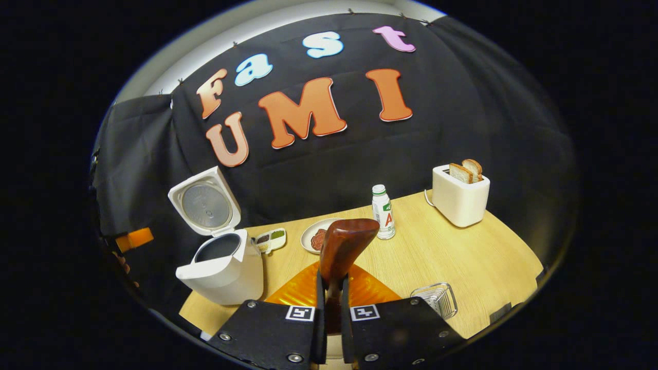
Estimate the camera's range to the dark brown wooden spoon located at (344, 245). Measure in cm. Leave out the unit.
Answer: 8.1
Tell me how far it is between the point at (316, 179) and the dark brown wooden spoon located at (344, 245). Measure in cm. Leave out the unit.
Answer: 72.2
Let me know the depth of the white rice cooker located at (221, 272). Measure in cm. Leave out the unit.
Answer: 24.6
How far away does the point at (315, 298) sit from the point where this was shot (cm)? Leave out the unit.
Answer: 7.9
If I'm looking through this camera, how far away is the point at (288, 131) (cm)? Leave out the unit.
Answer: 69.7
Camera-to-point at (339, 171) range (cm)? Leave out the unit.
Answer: 76.3
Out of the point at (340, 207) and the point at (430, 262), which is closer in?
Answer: point at (430, 262)
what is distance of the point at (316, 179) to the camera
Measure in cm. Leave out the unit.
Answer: 79.4
